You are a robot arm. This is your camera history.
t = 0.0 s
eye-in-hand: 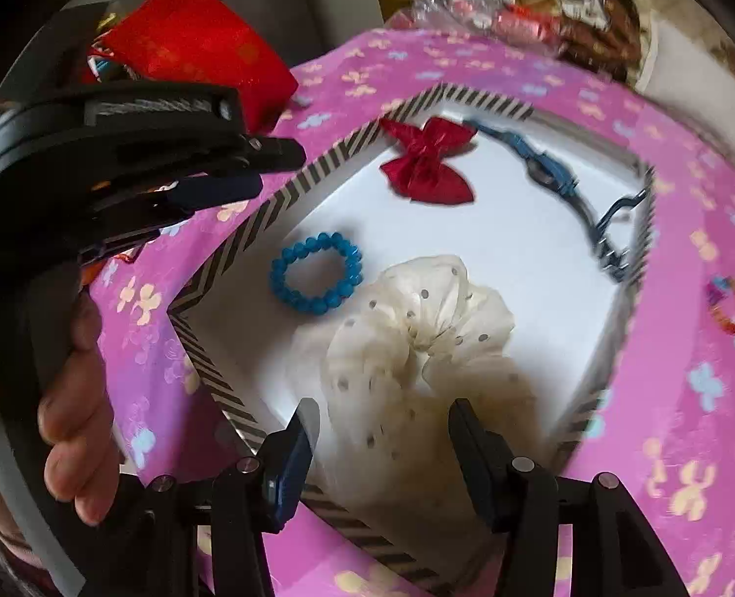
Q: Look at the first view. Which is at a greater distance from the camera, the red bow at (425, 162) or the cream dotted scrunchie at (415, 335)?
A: the red bow
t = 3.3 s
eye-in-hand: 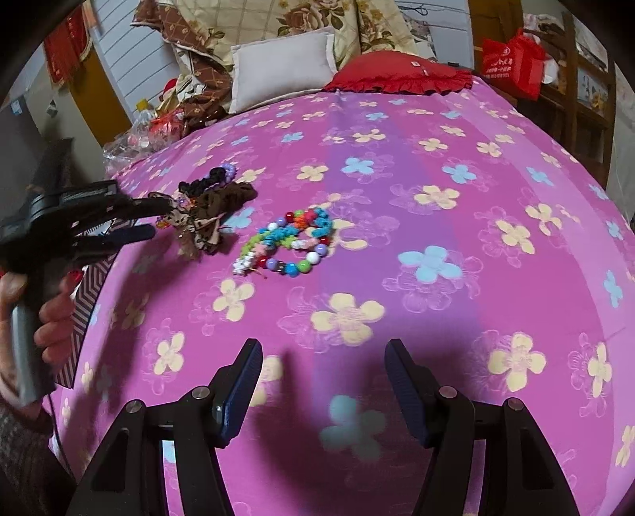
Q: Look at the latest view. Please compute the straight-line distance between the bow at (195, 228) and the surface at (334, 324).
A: around 16.3 centimeters
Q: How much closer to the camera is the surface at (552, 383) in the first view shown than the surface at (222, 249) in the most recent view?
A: 9.0 centimeters
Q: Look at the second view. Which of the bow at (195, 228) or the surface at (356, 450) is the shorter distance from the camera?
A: the surface at (356, 450)
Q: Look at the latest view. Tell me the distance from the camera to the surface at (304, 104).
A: around 46.4 centimeters
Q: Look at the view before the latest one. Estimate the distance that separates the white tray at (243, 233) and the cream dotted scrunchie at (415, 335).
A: around 13.6 centimeters
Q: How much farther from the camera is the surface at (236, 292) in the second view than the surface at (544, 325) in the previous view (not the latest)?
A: 4.0 centimeters
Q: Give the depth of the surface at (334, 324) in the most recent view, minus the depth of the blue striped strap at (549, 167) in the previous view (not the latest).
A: -3.6 centimeters
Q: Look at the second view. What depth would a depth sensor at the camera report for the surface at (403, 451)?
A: around 10.3 centimeters
